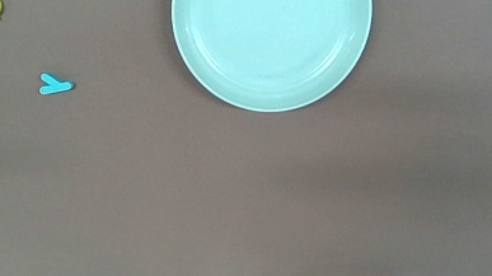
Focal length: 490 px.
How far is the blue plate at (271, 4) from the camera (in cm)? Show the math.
True span ≈ 19.8 cm
Opposite edges: (172, 9), (371, 9)
Apparent span = 371 - 172 = 199 px
Distance = focal length * true span / apparent span = 490 * 19.8 / 199 = 48.8 cm
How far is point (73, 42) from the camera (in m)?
0.517
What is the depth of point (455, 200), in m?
0.583
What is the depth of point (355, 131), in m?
0.554
